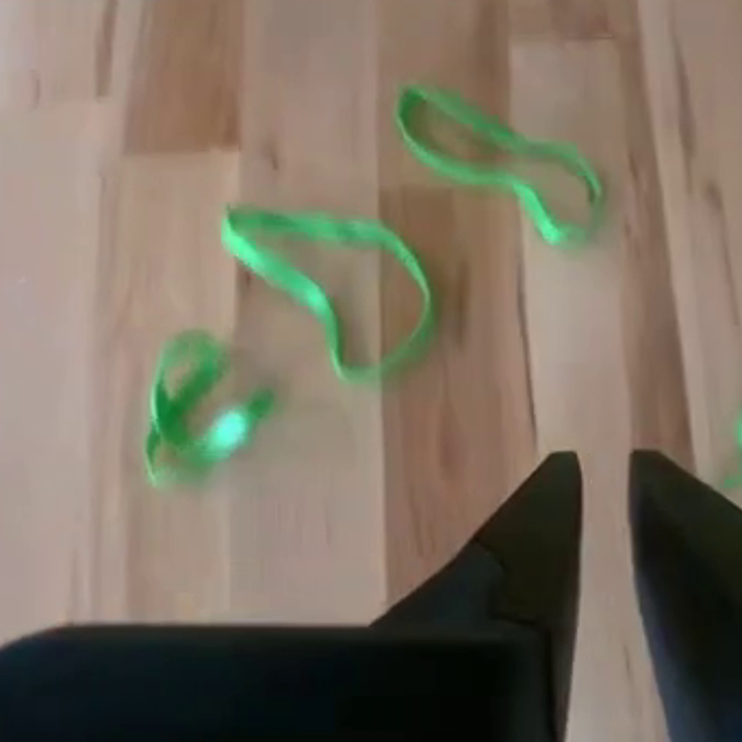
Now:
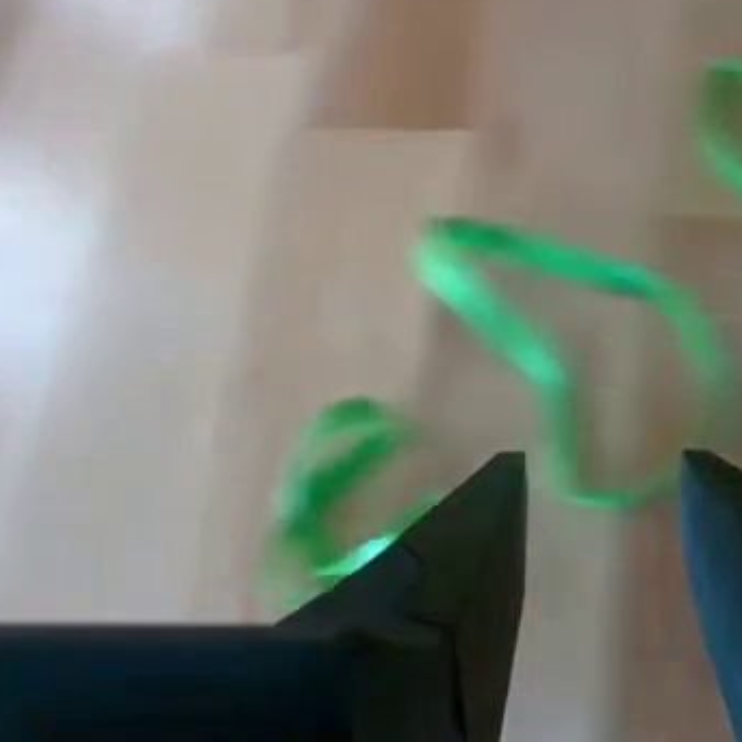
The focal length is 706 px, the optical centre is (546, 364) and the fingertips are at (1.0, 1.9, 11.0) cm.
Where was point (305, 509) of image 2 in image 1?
[166, 415]
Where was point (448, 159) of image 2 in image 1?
[231, 168]
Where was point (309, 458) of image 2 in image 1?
[163, 382]
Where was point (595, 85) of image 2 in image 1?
[328, 106]
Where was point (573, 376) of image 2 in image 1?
[337, 302]
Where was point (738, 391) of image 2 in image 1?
[443, 296]
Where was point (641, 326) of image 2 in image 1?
[377, 265]
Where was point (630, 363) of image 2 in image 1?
[373, 289]
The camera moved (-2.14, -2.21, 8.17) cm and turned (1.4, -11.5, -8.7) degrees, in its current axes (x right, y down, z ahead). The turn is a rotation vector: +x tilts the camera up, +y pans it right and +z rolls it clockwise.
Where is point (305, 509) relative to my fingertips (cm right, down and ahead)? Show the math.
Match in image 1: (166, 415)
Lens distortion: small
With the camera's turn undone = (166, 415) rotated by (-1.4, 11.5, 8.7) degrees = (328, 384)
Shift in y = 384 - 509 = -125 px
Pixels from centre = 384 - 364 = 20 px
Depth = (focal length × move down - pixels from centre × move ahead) / shift = (706 × (-2.21) - 20 × 8.17) / (-125) = (-1560.26 - 163.4) / (-125) = -1723.66 / (-125) = 13.8 cm
Right of the camera = (x - centre x) × depth / focal length = (305 - 546) × 13.8 / 706 = -4.7 cm
Down from the camera = (y - centre y) × depth / focal length = (509 - 364) × 13.8 / 706 = 2.8 cm
From the fingertips = (right, down, depth) - fingertips = (-4.7, 2.8, 13.8) - (1.0, 1.9, 11.0) = (-5.7, 0.9, 2.8) cm
Between the fingers? no
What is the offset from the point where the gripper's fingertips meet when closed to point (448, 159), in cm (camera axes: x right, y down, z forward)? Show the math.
Match in image 1: (231, 168)
Lens distortion: small, but the parallax is too slight for a reliable depth
Depth by eye ≈ 15.7 cm
Right of the camera = (x - centre x) × depth / focal length = (448 - 546) × 15.7 / 706 = -2.2 cm
Down from the camera = (y - centre y) × depth / focal length = (159 - 364) × 15.7 / 706 = -4.6 cm
From the fingertips = (right, down, depth) - fingertips = (-2.2, -4.6, 15.7) - (1.0, 1.9, 11.0) = (-3.2, -6.5, 4.7) cm
Between the fingers? no
